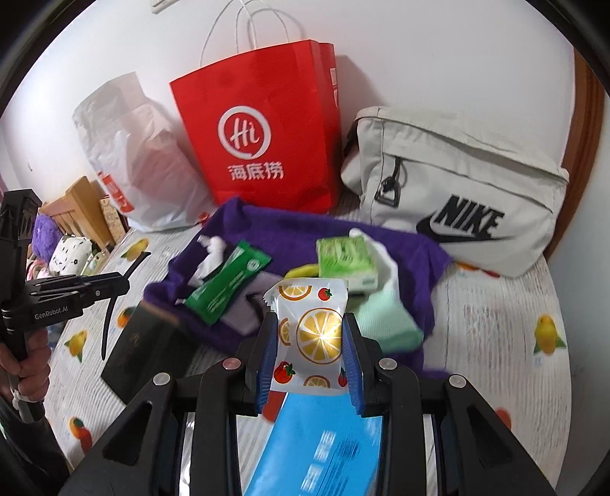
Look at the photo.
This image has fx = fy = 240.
Quick check: is the green tissue pack at column 344, row 257 more than 60 millimetres wide? (Y/N) N
When the fruit-printed white sachet at column 308, row 305 is moved over to the green tissue pack at column 344, row 257, does it end up farther from the camera or closer to it? farther
